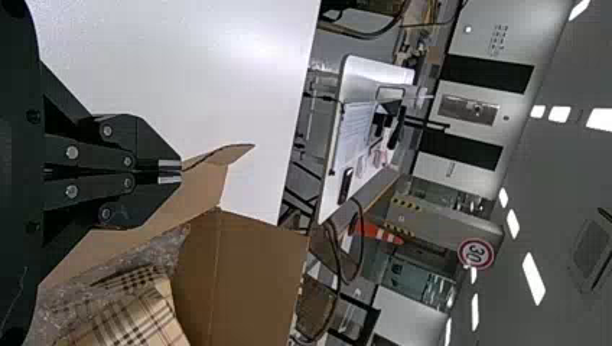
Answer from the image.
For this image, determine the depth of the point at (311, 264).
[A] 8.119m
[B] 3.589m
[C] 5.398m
B
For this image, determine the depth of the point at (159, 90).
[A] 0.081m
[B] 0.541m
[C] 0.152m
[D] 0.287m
D
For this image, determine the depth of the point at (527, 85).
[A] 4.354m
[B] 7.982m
B
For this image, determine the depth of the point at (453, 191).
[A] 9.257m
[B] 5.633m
A
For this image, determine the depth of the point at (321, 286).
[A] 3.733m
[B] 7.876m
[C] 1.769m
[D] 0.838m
C
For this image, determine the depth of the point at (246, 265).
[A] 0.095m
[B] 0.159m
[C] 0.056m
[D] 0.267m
D
